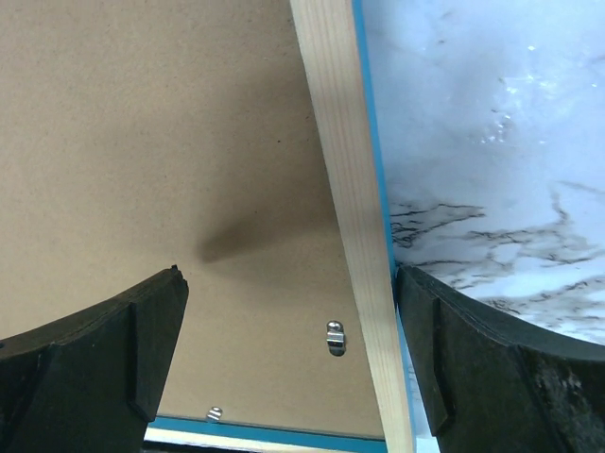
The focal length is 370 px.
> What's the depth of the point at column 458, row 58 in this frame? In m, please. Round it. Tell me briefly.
0.11 metres.
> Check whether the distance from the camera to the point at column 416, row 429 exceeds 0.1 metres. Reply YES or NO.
YES
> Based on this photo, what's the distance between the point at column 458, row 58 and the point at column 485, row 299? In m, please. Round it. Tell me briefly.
Straight line: 0.10 metres.
